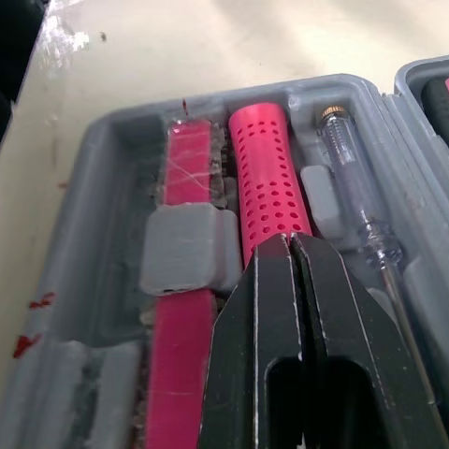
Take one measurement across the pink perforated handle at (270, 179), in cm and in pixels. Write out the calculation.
True size ≈ 2.0 cm
Opposite edges: (238, 186), (296, 174)
Size in pixels = √((296 − 238)² + (186 − 174)²) = 59 px
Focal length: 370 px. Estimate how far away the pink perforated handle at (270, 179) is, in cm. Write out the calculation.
Distance from the camera = focal length × true size / size in pixels = 370 × 2.0 / 59 = 12.5 cm
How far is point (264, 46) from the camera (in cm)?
19.7
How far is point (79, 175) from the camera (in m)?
0.13
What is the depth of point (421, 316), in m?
0.08
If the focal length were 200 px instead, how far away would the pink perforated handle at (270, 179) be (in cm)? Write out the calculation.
Distance from the camera = focal length × true size / size in pixels = 200 × 2.0 / 59 = 6.8 cm
